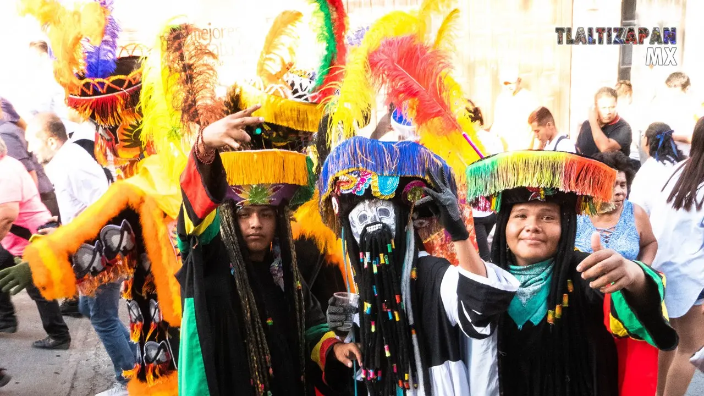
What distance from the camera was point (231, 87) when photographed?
292cm

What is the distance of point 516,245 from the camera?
233 cm

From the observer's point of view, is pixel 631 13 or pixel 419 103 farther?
pixel 631 13

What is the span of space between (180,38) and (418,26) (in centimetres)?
105

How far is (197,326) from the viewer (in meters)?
2.51

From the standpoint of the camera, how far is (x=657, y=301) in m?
2.04

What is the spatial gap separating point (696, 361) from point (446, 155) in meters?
1.77

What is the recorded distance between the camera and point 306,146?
2.96 m

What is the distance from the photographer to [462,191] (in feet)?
8.86

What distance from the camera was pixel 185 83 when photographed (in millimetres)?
2660

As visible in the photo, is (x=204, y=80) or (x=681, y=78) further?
(x=681, y=78)

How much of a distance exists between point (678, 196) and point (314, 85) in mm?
2363

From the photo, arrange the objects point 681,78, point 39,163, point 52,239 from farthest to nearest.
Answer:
point 39,163 → point 681,78 → point 52,239

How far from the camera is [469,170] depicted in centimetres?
241

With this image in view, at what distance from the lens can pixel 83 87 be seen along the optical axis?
148 inches

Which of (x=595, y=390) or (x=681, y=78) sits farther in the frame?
(x=681, y=78)

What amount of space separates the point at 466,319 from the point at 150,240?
7.14ft

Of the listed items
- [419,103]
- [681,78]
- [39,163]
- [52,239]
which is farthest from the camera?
[39,163]

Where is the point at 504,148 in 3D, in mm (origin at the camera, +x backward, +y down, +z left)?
(-5078, -412, -1277)

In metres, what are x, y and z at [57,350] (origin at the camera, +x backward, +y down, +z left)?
(-4.93, 1.24, 2.39)

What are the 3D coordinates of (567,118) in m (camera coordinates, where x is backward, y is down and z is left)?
(-5.07, -0.66, -1.80)

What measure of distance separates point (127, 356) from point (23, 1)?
8.01 ft

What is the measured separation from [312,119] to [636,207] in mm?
1995
